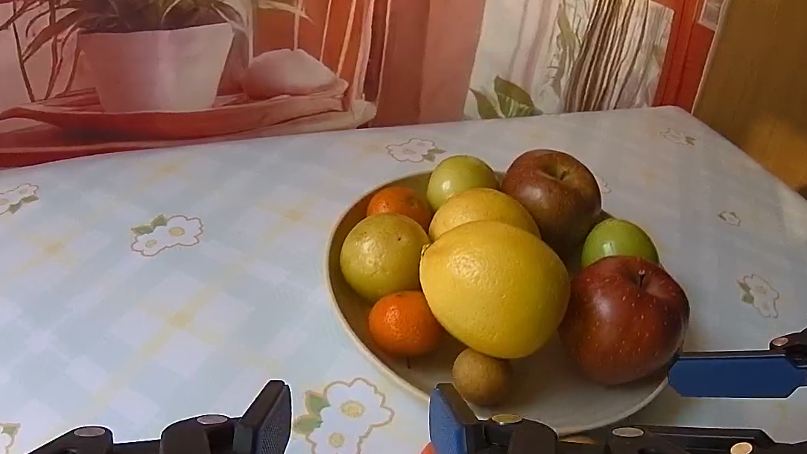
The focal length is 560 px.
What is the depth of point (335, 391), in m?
0.251
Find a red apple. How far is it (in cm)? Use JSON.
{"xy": [626, 318], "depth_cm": 21.9}
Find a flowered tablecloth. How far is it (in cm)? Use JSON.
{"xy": [69, 296], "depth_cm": 28.0}
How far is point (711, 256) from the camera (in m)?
0.352
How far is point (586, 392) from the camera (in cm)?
25.0
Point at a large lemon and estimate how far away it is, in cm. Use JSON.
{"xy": [491, 288], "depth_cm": 21.1}
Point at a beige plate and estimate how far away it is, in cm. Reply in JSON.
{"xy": [606, 407], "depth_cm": 23.5}
